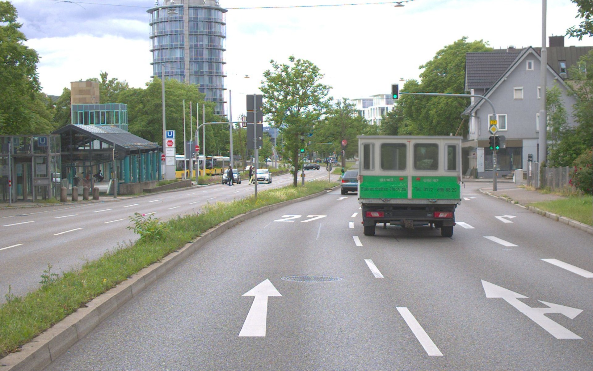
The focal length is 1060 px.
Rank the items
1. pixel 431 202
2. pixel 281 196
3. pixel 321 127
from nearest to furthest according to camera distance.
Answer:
pixel 431 202, pixel 281 196, pixel 321 127

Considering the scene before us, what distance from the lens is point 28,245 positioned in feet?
72.5

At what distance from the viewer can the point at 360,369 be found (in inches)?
317

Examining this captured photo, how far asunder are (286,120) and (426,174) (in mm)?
35305

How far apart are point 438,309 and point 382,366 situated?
136 inches

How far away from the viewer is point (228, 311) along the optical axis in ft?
36.9

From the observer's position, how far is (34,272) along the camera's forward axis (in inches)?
628

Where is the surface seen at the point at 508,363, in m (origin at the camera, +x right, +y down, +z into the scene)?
(1.69, 1.42, 8.36)

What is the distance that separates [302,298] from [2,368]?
5776mm

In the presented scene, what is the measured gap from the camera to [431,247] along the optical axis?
67.2ft

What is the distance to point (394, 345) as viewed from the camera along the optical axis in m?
9.08

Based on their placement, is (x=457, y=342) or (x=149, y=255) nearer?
(x=457, y=342)

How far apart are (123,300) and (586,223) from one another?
17998 millimetres

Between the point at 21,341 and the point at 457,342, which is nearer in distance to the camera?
the point at 21,341

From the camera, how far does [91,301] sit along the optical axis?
408 inches

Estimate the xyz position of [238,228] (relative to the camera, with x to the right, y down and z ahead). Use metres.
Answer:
(-1.34, 1.13, 25.62)

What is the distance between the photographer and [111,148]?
67.9 m

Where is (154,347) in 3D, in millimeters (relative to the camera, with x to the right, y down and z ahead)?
(-1191, 1399, 8981)

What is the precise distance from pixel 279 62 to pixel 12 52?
14162 mm

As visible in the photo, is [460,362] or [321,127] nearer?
[460,362]

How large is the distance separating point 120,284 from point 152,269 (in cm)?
211

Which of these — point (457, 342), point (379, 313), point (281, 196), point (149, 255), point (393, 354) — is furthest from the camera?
point (281, 196)

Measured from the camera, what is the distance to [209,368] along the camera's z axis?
26.6 ft
